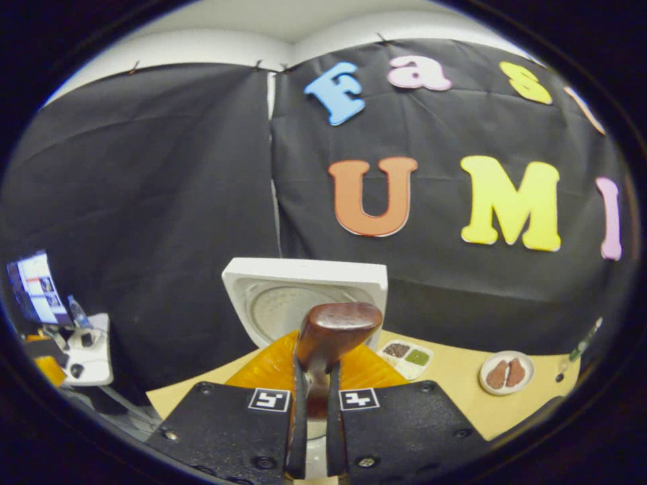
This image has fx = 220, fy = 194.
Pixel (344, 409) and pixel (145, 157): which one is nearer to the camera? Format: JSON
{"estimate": "pixel (344, 409)"}
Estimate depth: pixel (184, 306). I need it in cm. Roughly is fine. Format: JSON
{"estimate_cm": 81}
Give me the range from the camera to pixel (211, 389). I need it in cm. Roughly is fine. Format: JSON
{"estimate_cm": 6}
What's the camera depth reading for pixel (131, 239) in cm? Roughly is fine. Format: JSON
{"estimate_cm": 67}
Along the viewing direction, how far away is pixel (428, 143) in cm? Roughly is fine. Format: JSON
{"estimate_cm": 59}
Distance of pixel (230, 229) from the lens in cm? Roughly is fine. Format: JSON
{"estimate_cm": 76}
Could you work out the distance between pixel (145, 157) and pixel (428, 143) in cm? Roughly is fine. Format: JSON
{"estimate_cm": 119}
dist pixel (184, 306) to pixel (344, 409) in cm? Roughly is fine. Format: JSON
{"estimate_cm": 103}
